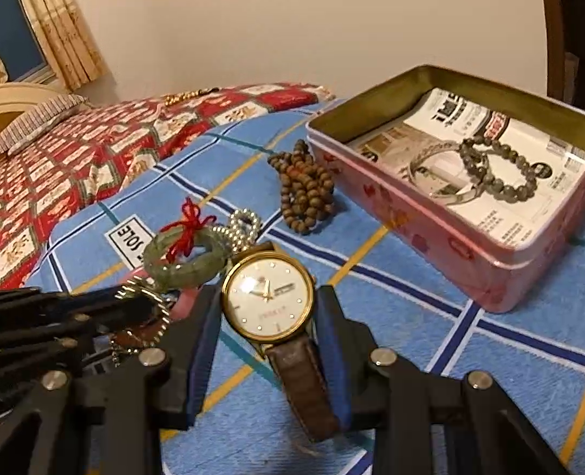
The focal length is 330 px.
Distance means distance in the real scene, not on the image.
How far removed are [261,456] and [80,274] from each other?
0.706 feet

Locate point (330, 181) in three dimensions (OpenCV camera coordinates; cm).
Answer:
(2.6, -3.7, 22.0)

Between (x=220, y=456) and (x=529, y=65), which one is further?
(x=529, y=65)

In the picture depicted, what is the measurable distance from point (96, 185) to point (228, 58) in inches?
59.85

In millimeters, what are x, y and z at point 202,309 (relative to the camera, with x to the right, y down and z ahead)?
(-27, 22, 97)

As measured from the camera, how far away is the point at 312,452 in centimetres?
12.0

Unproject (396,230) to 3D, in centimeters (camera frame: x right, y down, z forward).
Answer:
(6.4, -0.3, 19.8)

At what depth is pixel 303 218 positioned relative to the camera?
0.234 m

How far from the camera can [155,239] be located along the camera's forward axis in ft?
0.768

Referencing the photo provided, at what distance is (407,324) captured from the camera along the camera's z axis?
0.155 m

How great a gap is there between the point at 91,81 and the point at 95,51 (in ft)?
0.695

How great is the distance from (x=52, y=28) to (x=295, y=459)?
2.334 metres

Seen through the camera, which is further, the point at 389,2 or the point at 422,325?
the point at 389,2

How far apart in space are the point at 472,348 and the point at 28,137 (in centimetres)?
188.2

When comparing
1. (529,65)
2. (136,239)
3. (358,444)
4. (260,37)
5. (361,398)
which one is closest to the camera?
(361,398)

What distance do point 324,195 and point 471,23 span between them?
3.720 feet

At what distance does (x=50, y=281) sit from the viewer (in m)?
0.237

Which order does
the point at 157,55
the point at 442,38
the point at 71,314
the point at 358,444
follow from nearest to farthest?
the point at 358,444
the point at 71,314
the point at 442,38
the point at 157,55

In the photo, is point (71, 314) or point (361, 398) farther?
point (71, 314)

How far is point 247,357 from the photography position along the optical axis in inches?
6.54

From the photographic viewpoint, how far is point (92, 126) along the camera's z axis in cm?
86.4

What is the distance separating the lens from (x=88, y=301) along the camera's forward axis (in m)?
0.152

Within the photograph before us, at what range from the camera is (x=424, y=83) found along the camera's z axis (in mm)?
280
